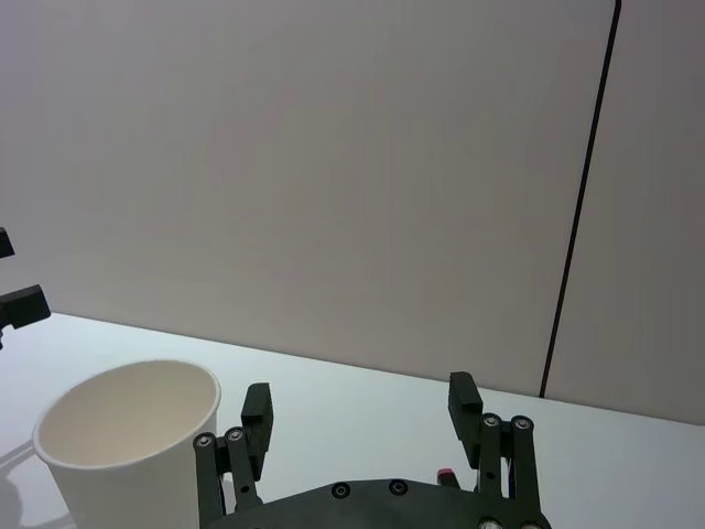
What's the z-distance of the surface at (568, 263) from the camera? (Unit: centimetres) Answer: 37
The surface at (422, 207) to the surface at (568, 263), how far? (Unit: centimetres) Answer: 13
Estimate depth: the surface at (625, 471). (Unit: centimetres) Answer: 36
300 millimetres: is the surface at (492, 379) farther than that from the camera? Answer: Yes.
